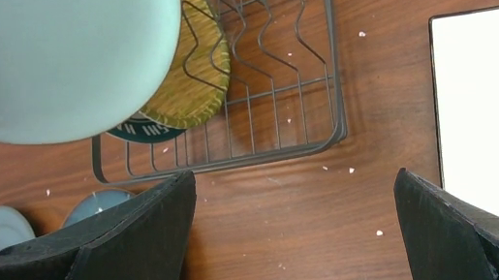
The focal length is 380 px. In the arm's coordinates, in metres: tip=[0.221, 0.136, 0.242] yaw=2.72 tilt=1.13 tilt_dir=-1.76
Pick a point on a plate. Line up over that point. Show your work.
Plate: at (79, 7)
Going straight down, the gripper lands at: (407, 197)
Gap right in the picture ≈ -0.170 m
Gap up in the picture ≈ 0.124 m
Picture right, in the arm's axes = (cos(yaw), sin(yaw)) = (cos(2.72), sin(2.72)) = (-0.912, 0.409)
Picture up, in the arm's axes = (-sin(yaw), cos(yaw)) = (-0.409, -0.912)
Move = gap right × picture right + gap up × picture up = -0.170 × (-0.912, 0.409) + 0.124 × (-0.409, -0.912) = (0.104, -0.183) m
Goal = tip + move = (0.221, 0.136) + (0.104, -0.183) = (0.325, -0.047) m
Length of the move = √(0.104² + (-0.183)²) = 0.210 m
Already lined up (within 0.02 m)? 0.210 ≥ 0.02, so no
